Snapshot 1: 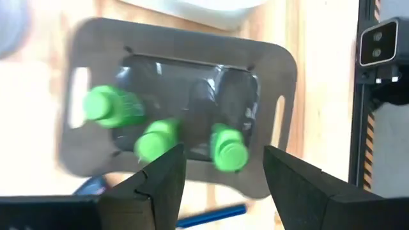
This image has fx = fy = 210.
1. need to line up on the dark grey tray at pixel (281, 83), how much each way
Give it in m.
0.058 right and 0.020 up
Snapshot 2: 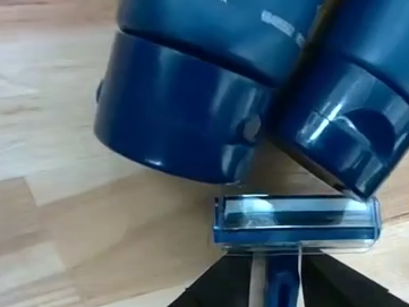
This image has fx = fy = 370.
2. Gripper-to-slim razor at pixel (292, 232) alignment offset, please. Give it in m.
0.002 right and 0.019 up
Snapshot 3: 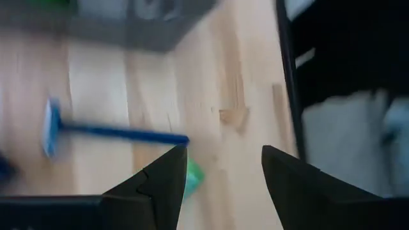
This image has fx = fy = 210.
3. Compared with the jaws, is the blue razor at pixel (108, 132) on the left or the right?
left
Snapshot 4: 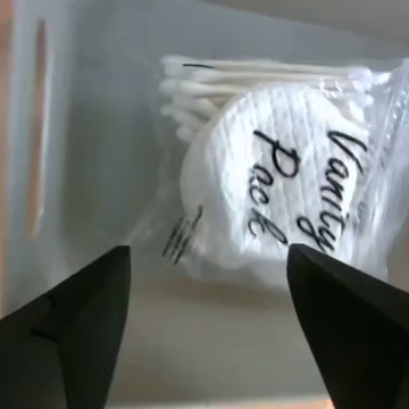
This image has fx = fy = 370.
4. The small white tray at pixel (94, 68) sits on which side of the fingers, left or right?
left
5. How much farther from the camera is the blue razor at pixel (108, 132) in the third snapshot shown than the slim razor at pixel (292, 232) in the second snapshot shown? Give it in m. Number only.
0.092
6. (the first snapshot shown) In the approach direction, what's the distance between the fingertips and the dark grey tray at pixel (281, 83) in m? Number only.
0.091
